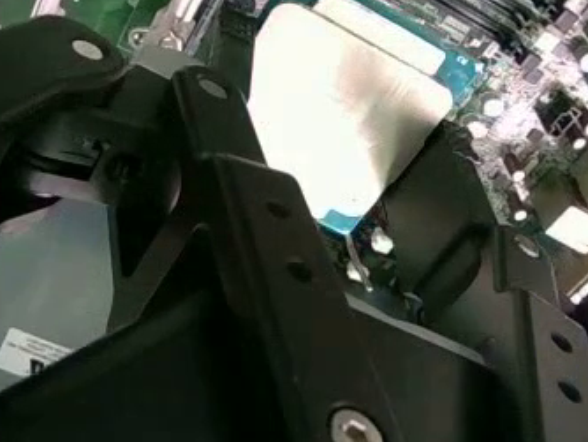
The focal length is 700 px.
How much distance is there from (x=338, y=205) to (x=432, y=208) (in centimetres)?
2.6

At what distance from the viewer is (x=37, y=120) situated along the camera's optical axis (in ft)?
0.305

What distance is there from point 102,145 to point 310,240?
0.037 meters

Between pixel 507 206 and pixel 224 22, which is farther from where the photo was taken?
pixel 507 206

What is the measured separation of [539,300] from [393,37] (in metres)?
0.061

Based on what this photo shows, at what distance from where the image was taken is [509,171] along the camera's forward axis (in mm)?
308

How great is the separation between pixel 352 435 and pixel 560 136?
26.3 centimetres

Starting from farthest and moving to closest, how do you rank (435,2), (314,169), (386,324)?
(435,2)
(314,169)
(386,324)

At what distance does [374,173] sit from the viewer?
15.5 cm

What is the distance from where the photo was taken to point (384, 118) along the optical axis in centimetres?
14.6

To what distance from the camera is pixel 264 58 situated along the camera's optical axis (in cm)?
13.7

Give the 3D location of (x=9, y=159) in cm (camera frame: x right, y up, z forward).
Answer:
(-4.0, 0.9, 9.7)

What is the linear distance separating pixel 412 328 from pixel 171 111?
0.046 m

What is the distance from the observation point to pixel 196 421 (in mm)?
67

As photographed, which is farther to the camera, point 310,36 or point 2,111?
point 310,36

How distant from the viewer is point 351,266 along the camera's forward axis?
0.329 metres

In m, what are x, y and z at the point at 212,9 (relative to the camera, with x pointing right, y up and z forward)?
(-0.032, 0.082, 0.265)

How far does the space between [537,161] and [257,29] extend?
0.205 meters

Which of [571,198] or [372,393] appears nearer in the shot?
[372,393]

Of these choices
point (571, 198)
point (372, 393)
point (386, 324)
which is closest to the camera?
point (372, 393)

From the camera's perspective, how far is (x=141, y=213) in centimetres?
10.7

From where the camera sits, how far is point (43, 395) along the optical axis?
62 mm

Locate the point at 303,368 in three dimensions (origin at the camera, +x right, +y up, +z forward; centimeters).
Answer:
(0.1, -1.4, 6.7)
